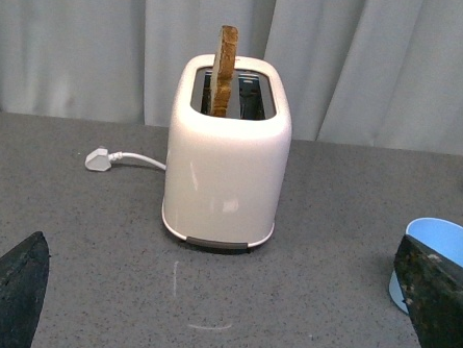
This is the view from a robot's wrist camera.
Q1. Is the cup at (443,235) left or right of the gripper, and by how much? No need to be exact. Tell me briefly.
A1. About 10 in right, I think.

Q2. distance from camera to the cup at (443,235)? No need to be exact. Tell me briefly.
A2. That's 17 in.

